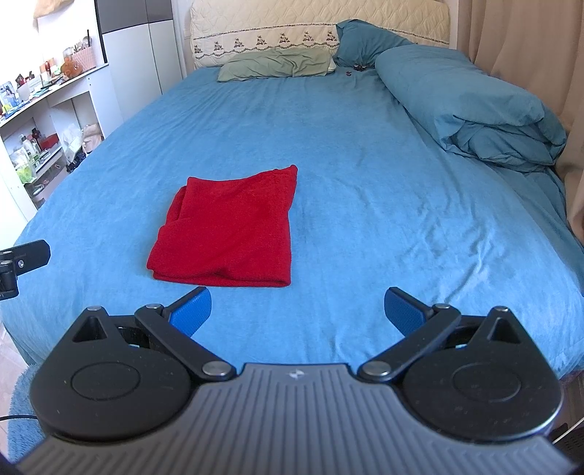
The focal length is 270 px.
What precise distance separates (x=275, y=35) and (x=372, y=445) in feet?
5.999

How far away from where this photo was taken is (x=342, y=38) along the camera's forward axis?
1.281 m

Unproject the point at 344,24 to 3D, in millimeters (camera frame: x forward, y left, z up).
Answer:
(1230, -282, 1315)

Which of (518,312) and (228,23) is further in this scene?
(228,23)

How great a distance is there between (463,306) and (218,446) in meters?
0.406

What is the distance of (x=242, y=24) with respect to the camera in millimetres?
1282

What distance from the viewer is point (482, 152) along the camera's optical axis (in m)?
0.569

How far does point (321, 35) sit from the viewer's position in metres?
1.286

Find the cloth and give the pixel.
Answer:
(230, 234)

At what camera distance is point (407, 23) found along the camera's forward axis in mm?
1162

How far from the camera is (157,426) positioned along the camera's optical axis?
1.54 inches

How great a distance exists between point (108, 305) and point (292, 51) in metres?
1.625

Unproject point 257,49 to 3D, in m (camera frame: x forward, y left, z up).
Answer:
(1.367, 0.244, 1.205)

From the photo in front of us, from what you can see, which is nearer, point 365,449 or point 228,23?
point 365,449

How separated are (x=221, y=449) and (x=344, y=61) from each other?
5.763 ft

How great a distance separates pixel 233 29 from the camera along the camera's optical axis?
130.1cm

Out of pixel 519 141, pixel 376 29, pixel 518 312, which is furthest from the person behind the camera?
pixel 376 29

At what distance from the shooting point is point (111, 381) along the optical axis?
48 millimetres
